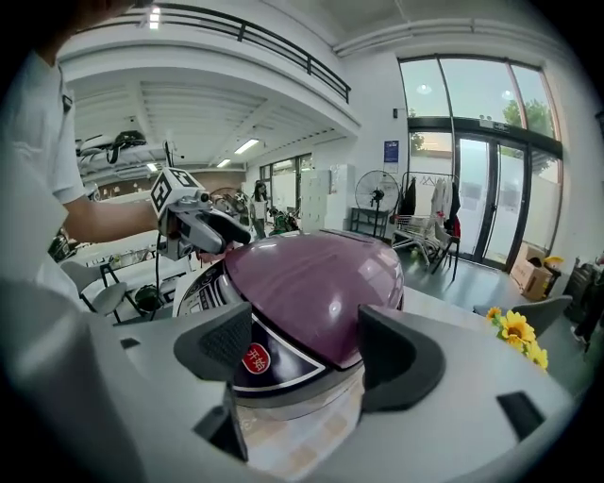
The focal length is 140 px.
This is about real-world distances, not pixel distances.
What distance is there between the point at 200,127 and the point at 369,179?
391.1 centimetres

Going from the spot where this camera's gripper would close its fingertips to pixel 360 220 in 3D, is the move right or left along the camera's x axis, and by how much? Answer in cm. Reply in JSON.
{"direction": "right", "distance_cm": 134.6}

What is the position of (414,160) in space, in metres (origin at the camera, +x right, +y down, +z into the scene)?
(2.278, -1.559, 2.253)

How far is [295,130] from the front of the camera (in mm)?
3165

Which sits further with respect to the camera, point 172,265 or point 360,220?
point 360,220

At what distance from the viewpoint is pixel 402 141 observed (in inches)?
84.21

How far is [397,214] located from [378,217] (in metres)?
0.43

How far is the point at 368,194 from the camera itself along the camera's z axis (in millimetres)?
2921

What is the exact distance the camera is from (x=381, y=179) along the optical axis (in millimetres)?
2637

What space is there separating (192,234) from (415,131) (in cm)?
375.3

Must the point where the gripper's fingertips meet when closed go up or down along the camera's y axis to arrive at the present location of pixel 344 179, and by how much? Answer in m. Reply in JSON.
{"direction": "up", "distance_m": 1.312}

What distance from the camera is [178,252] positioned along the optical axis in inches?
8.44

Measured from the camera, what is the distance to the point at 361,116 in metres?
2.50

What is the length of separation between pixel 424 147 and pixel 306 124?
2.61 meters

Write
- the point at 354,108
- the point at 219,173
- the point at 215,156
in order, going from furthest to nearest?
the point at 219,173
the point at 215,156
the point at 354,108

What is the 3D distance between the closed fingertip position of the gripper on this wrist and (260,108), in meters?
3.02

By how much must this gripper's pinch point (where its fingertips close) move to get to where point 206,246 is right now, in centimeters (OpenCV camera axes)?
(-12.8, -4.0, 7.1)

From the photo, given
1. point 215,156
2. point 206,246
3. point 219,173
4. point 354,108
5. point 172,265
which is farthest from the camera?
point 219,173

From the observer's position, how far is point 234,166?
5.39 metres

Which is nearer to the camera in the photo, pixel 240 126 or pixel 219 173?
pixel 240 126

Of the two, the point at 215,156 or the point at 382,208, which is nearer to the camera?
the point at 382,208

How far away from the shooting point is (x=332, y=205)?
325.3 cm

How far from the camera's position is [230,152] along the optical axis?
4057 mm

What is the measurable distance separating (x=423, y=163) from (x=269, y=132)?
11.947 ft

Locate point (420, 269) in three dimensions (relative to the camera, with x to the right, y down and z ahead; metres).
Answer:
(1.866, 0.507, 1.859)

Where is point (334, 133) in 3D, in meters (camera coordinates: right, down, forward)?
(0.796, -2.602, 3.064)

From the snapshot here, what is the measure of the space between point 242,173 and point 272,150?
5.896 feet
